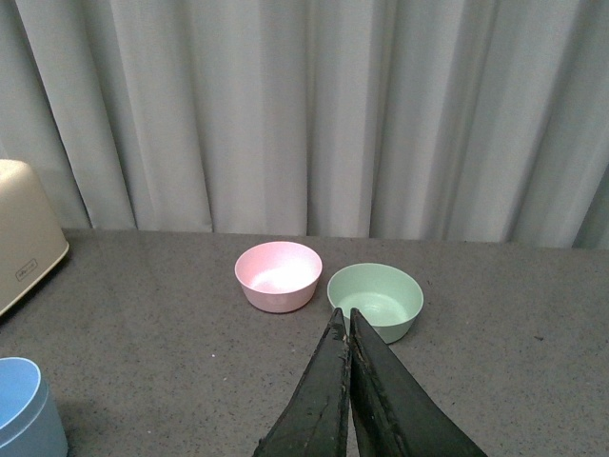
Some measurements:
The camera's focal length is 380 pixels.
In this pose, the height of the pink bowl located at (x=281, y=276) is 4.6 centimetres.
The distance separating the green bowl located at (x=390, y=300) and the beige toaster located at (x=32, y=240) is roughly 51.9 centimetres.
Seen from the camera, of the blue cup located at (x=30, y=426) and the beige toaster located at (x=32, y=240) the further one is the beige toaster.
